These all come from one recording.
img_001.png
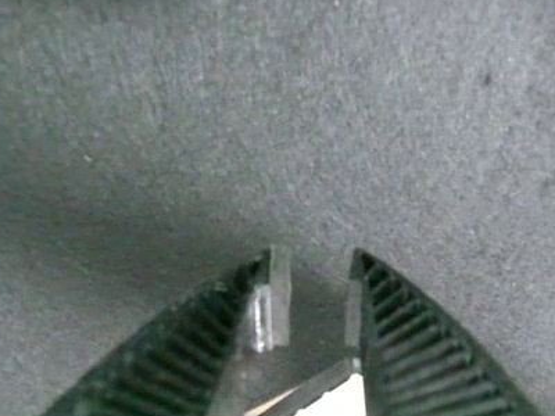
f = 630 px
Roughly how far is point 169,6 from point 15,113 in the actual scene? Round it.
about 5 cm
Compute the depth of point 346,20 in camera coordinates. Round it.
about 15 cm
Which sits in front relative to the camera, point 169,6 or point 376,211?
point 169,6
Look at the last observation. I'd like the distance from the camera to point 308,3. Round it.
about 15 cm
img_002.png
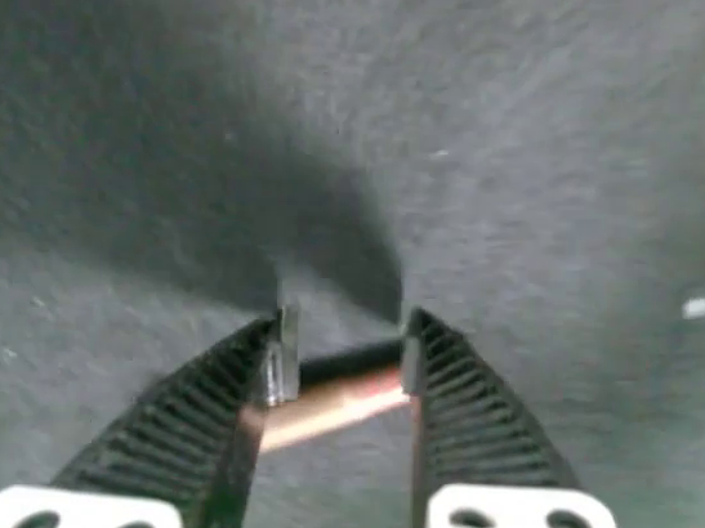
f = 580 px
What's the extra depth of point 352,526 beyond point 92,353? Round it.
about 3 cm
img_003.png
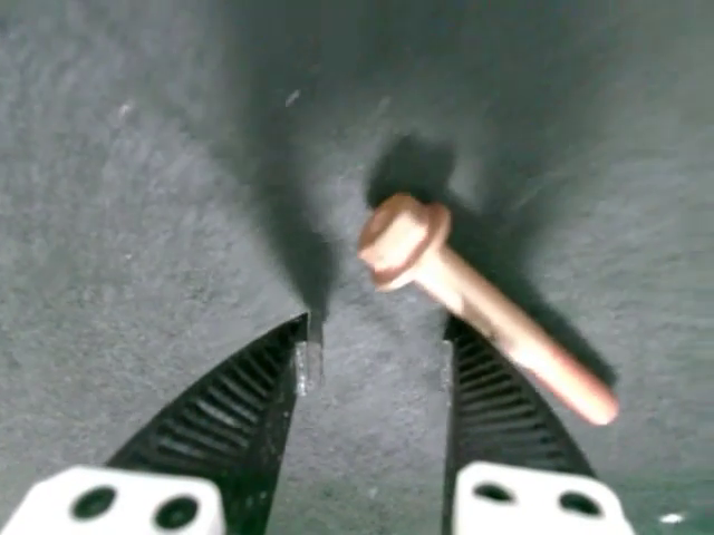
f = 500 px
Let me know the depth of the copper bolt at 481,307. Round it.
about 12 cm
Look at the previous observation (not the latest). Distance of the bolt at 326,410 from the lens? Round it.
about 14 cm
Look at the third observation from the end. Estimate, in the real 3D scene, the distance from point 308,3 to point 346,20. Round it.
about 1 cm
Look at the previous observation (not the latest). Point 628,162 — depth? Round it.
about 12 cm
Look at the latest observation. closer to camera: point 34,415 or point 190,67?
point 190,67
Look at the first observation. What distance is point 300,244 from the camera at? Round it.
about 20 cm
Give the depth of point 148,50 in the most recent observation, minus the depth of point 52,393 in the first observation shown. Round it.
-15 cm
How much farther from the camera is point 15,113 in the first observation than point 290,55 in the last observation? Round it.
7 cm
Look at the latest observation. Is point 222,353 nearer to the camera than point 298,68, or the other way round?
point 298,68
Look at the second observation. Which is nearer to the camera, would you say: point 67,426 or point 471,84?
point 471,84
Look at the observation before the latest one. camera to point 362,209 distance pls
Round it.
about 12 cm
